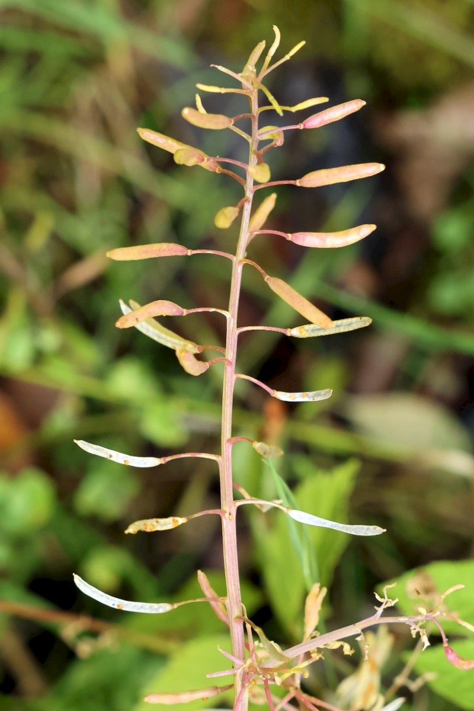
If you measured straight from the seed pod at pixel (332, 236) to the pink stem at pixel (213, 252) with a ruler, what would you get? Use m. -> 0.016 meters
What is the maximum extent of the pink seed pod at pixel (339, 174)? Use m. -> 0.012 meters
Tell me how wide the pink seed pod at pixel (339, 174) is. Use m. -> 0.002 meters
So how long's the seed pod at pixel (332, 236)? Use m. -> 0.011 meters
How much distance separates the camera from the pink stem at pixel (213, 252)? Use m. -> 0.123 meters
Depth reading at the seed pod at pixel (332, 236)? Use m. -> 0.124 meters
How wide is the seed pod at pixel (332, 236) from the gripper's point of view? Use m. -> 0.002 meters
